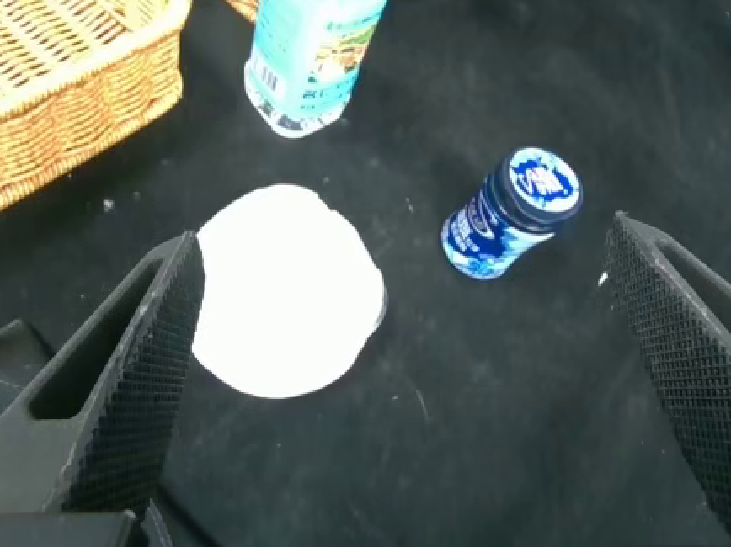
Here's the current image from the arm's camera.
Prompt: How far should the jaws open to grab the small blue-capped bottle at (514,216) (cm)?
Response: 4.3 cm wide.

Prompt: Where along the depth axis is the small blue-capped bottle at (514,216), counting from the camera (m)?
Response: About 0.282 m from the camera.

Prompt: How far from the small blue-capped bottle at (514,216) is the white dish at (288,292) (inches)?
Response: I'd say 4.8 in.

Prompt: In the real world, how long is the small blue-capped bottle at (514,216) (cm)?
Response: About 8.7 cm.

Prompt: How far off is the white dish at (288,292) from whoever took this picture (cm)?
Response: Maybe 27.2 cm.

